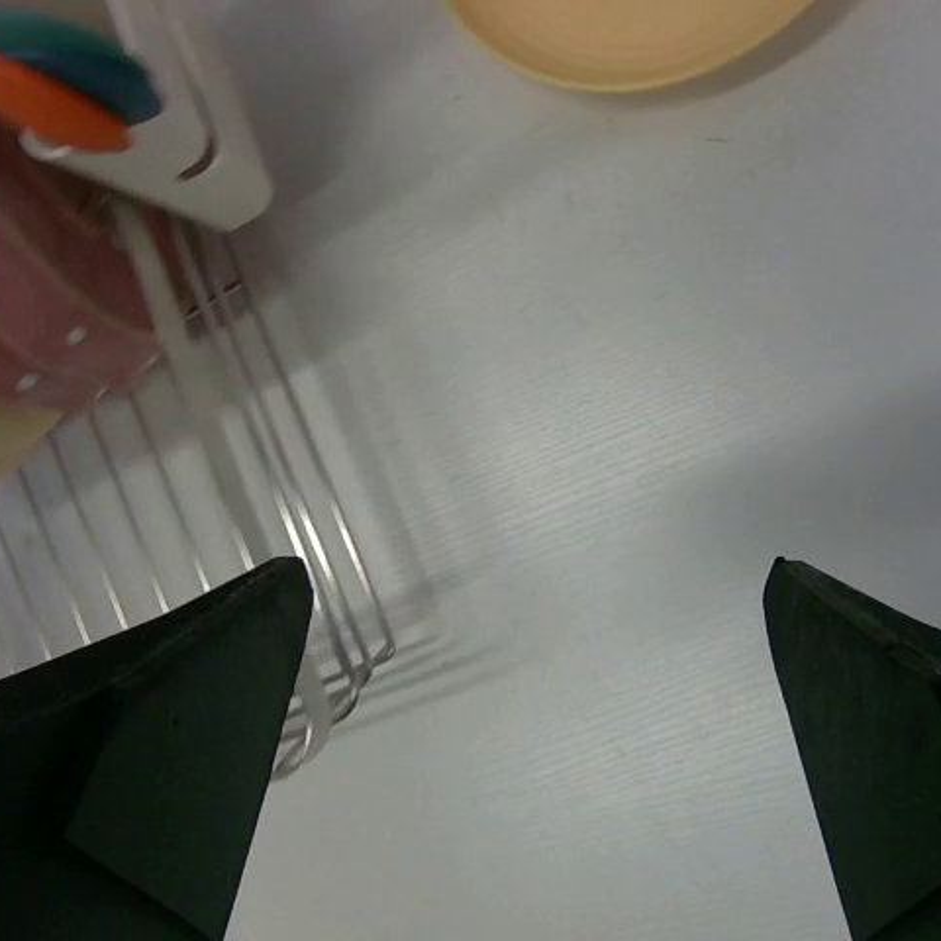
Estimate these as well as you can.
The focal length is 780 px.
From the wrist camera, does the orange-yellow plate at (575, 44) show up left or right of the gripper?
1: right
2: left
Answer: 1
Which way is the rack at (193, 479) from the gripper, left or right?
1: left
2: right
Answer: 1
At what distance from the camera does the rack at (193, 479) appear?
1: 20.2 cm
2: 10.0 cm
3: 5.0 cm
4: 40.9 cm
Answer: 4
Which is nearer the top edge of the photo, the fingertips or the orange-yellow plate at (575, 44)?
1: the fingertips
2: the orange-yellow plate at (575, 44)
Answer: 2
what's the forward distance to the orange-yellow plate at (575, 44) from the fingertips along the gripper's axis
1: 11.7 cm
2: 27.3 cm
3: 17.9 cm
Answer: 2
